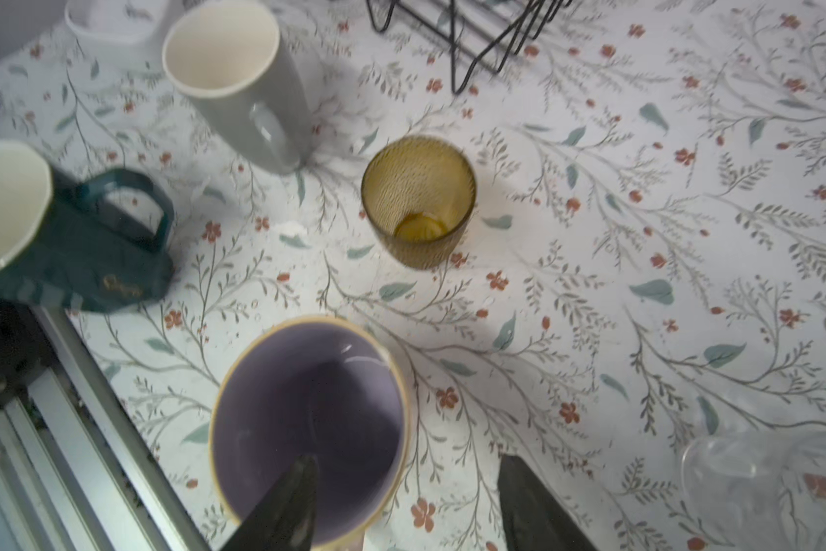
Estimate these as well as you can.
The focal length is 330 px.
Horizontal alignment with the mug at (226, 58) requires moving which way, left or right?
left
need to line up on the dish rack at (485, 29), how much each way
right: 0.079 meters and up: 0.161 meters
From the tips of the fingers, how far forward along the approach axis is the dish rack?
0.365 meters
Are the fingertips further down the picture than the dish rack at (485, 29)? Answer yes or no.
yes
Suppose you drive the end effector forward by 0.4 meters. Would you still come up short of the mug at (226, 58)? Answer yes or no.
no
